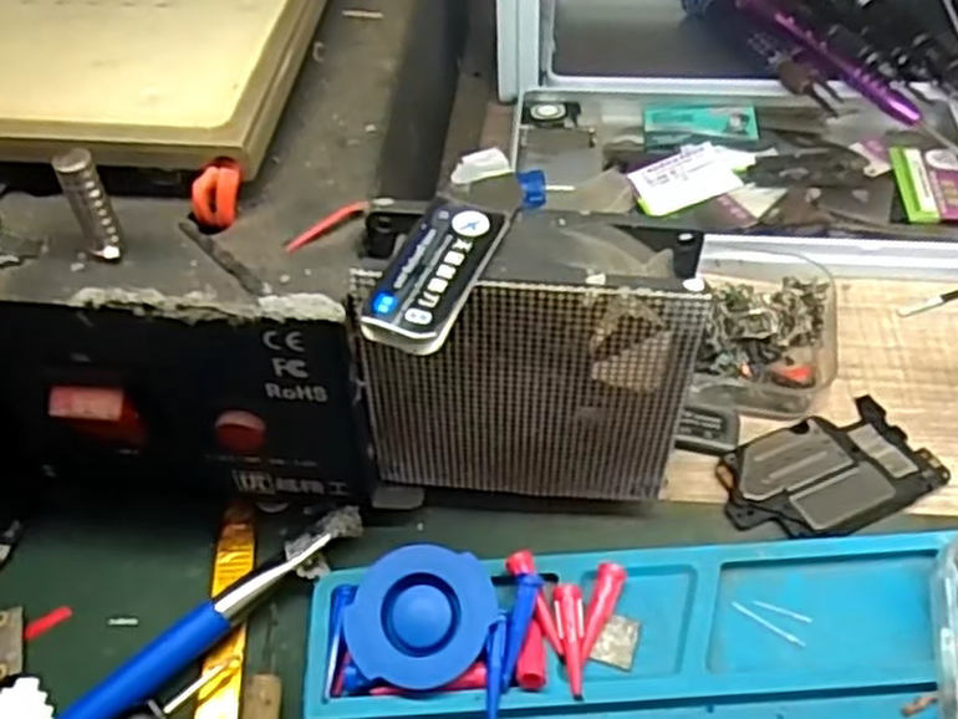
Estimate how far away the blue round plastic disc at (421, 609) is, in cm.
22.9
